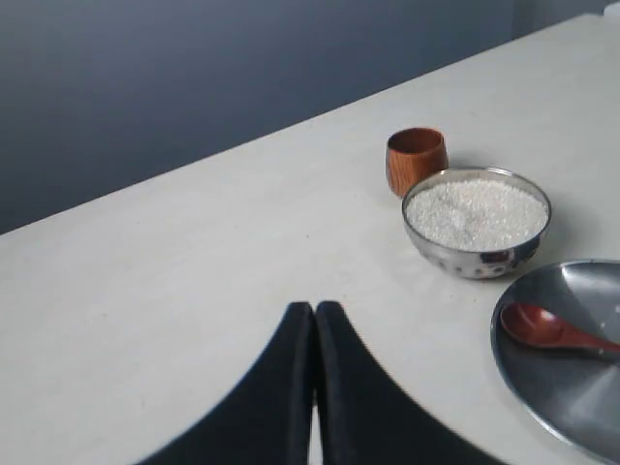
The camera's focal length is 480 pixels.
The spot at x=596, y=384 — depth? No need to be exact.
Roughly 0.38m from the viewpoint.
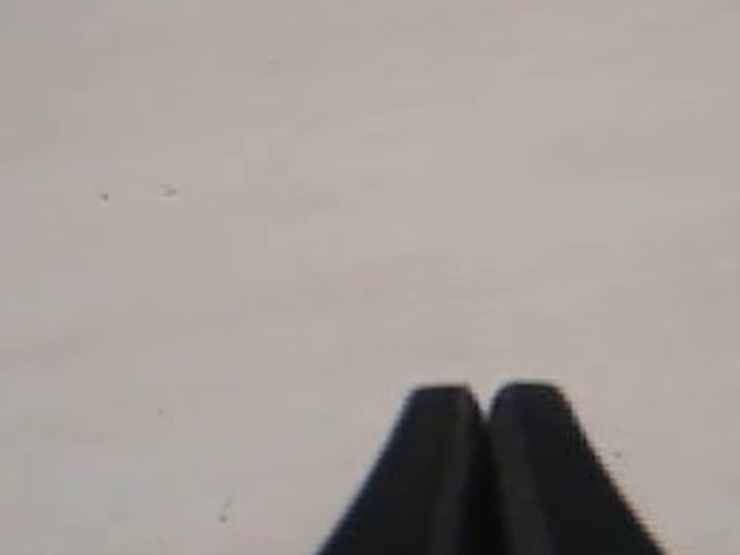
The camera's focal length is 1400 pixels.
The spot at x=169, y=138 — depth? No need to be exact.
Roughly 0.50m from the viewpoint.
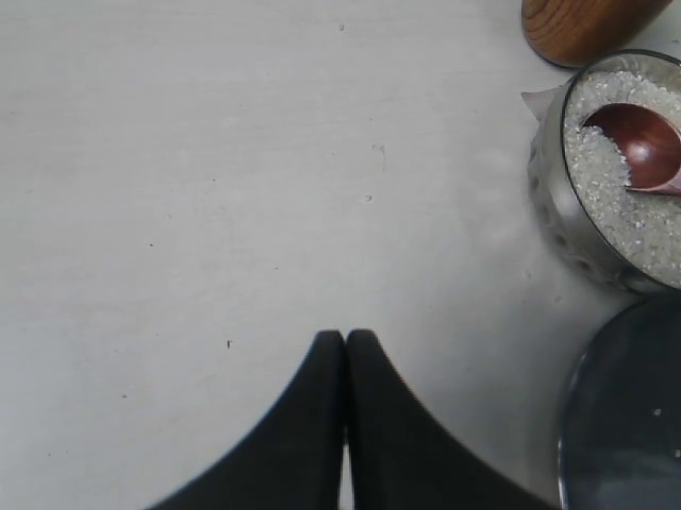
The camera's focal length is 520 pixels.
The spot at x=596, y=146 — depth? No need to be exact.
Roughly 0.28m from the viewpoint.
